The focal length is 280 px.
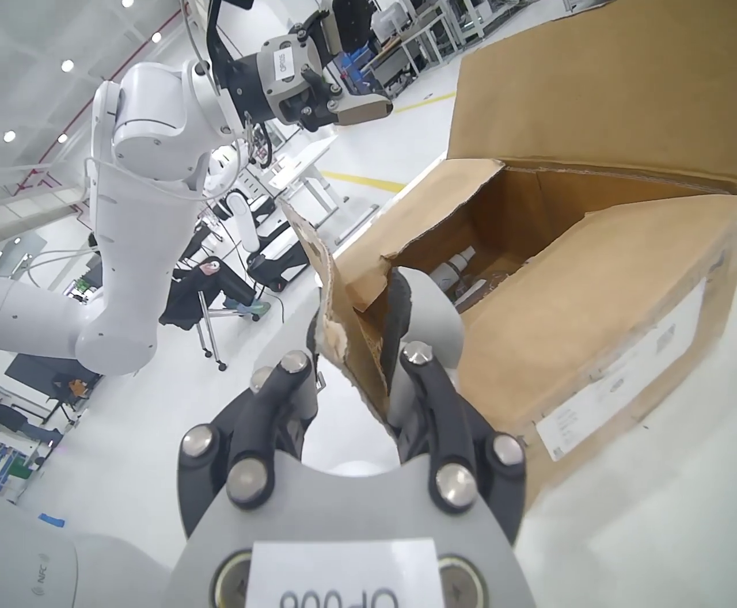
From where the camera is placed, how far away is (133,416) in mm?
2541

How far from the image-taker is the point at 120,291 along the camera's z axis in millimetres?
341

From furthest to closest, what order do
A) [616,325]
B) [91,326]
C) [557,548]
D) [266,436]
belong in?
[91,326] > [557,548] > [616,325] > [266,436]

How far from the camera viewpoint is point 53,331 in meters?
0.330

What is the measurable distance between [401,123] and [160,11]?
5619 millimetres

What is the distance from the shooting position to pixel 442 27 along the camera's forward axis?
3667 mm

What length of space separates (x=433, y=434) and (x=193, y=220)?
15.06 inches

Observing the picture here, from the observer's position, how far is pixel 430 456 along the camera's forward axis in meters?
0.062

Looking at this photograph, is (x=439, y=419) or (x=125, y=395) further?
(x=125, y=395)

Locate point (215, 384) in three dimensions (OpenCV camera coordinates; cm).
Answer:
(-112.3, 71.9, 212.5)

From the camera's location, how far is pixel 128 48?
491.4cm

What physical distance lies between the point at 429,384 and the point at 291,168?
246.2 centimetres

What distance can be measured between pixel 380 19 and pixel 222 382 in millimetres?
5369

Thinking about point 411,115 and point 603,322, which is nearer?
point 603,322

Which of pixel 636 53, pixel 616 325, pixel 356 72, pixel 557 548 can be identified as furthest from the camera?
pixel 356 72

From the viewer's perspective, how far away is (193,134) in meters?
0.262

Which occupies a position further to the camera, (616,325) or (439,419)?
(616,325)

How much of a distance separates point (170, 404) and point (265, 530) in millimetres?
2932

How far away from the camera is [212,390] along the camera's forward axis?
2086mm

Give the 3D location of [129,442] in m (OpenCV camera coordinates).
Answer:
(-1.973, 1.293, 2.255)

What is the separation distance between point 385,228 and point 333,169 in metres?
3.929

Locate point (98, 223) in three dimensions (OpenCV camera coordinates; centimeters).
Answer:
(-28.6, -7.6, 28.9)

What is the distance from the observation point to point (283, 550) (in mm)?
45
